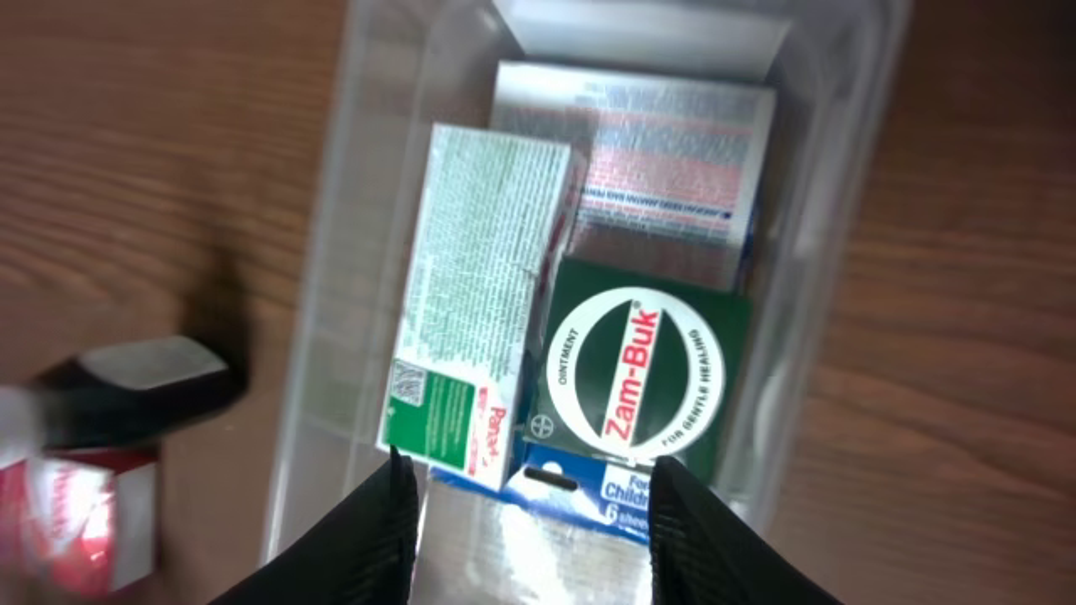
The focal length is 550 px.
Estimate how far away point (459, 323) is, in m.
0.186
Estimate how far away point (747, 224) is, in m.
0.186
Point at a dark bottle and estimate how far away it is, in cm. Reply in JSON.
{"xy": [128, 392], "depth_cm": 22.6}
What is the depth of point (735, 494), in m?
0.224
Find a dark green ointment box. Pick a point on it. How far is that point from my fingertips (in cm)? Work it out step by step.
Where the fingertips would meet: at (531, 500), depth: about 9.5 cm
Dark green ointment box: at (644, 333), depth: about 17.4 cm
Forward = object depth - fingertip depth = 17.4 - 9.5 = 7.9 cm
Right of the fingertips: about 3.6 cm
Down from the fingertips: about -2.4 cm
Distance = sqrt(forward^2 + right^2 + down^2) = sqrt(7.9^2 + 3.6^2 + (-2.4)^2) = 9.0 cm
